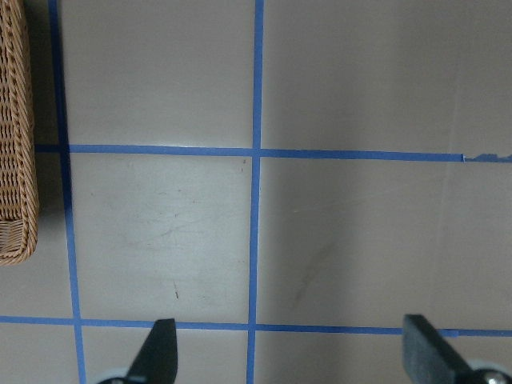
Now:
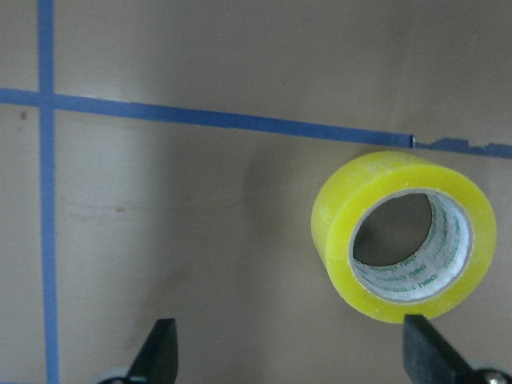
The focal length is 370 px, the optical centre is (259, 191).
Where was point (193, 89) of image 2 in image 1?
[335, 139]
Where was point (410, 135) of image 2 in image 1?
[461, 154]
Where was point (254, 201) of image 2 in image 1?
[370, 199]
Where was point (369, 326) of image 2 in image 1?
[446, 275]
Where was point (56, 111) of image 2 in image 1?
[261, 158]
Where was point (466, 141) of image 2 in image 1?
[496, 154]
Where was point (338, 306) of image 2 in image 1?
[425, 263]
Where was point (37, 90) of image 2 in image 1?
[251, 147]
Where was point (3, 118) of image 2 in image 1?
[233, 164]
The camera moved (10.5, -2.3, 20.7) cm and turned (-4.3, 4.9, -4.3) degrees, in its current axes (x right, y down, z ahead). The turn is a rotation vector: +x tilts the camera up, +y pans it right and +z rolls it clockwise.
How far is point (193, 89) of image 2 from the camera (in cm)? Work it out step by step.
Same point in image 1: (335, 139)
Lens distortion: small
With the camera's turn undone = (335, 139) rotated by (4.3, -4.9, 4.3) degrees = (308, 116)
Parallax in x = 308 − 193 = 115 px
Pixels from centre = 308 − 259 = 49 px
Depth = (focal length × move right − pixels from centre × move ahead) ÷ parallax = (370 × 10.5 − 49 × 20.7) ÷ 115 = (3885 − 1014.3) ÷ 115 = 2870.7 ÷ 115 = 25.0 cm
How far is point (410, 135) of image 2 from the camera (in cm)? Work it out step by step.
Same point in image 1: (461, 154)
Lens distortion: small
With the camera's turn undone = (461, 154) rotated by (4.3, -4.9, 4.3) degrees = (426, 142)
Parallax in x = 426 − 410 = 16 px
Pixels from centre = 426 − 259 = 167 px
Depth = (focal length × move right − pixels from centre × move ahead) ÷ parallax = (370 × 10.5 − 167 × 20.7) ÷ 16 = (3885 − 3456.9) ÷ 16 = 428.1 ÷ 16 = 26.8 cm
